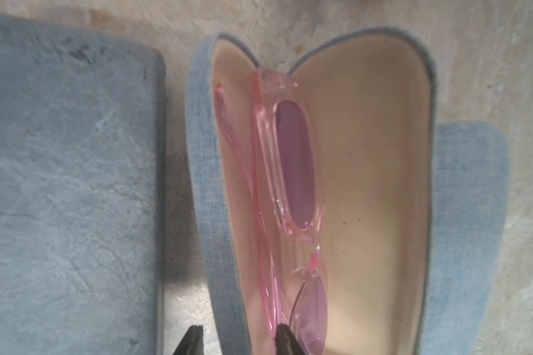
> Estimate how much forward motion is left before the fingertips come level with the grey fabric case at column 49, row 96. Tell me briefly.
2.0 centimeters along the approach axis.
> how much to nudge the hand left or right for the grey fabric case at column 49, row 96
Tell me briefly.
6.6 centimeters to the left, approximately.
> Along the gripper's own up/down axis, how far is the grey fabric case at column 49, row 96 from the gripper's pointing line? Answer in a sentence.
Nudge it 8.5 centimeters up.
